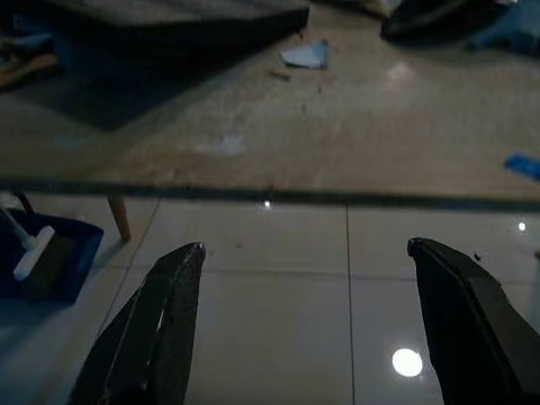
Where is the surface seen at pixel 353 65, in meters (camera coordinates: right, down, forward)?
(0.071, -0.116, 0.388)

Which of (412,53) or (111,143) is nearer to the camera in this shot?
(111,143)

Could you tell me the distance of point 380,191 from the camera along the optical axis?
254mm

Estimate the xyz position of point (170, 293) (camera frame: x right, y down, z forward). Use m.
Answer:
(-0.018, 0.017, 0.085)

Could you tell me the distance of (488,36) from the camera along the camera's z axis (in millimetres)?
378

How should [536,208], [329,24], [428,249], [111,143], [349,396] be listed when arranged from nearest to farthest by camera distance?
[428,249] → [536,208] → [111,143] → [329,24] → [349,396]

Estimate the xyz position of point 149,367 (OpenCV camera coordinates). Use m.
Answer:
(-0.018, 0.024, 0.069)

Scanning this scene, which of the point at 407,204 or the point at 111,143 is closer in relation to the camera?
the point at 407,204

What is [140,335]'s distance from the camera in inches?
2.97

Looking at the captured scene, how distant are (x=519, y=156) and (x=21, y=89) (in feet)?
1.232

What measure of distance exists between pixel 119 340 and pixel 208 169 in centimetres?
20.9

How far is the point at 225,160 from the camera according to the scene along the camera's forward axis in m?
0.289

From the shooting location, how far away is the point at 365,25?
453 mm

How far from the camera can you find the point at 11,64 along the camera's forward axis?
402mm

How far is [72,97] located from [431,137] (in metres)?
0.273

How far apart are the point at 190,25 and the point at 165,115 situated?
0.066 meters

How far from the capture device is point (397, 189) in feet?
0.836

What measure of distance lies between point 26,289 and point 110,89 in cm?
91.3

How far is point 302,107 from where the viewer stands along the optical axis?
33.6cm

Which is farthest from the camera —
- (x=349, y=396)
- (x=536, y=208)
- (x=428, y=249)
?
(x=349, y=396)

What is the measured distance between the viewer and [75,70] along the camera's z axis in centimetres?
36.6

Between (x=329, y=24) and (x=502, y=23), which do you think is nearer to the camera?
(x=502, y=23)

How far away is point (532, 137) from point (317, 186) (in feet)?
0.470
